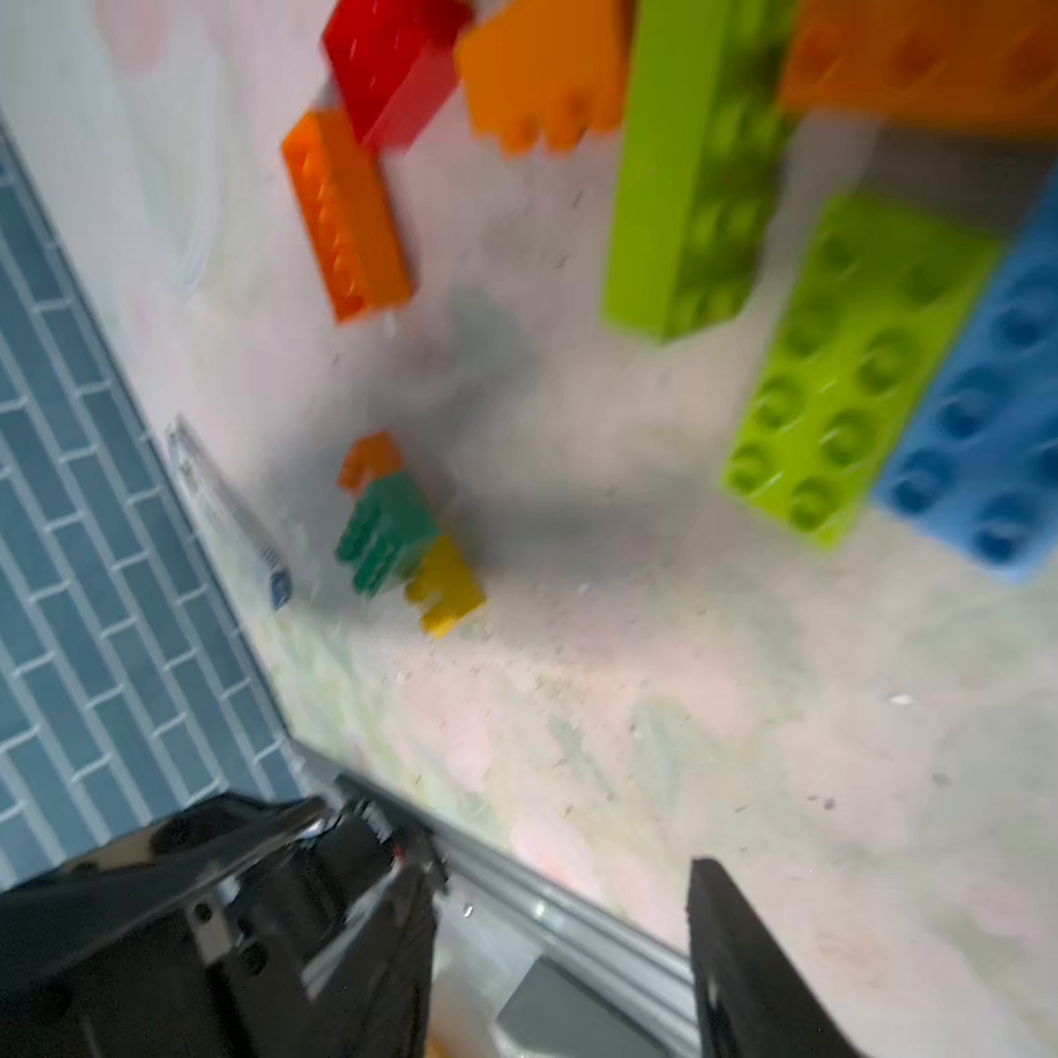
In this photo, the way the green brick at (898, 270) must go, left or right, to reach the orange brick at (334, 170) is left.
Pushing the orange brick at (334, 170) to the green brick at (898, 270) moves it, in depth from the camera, closer
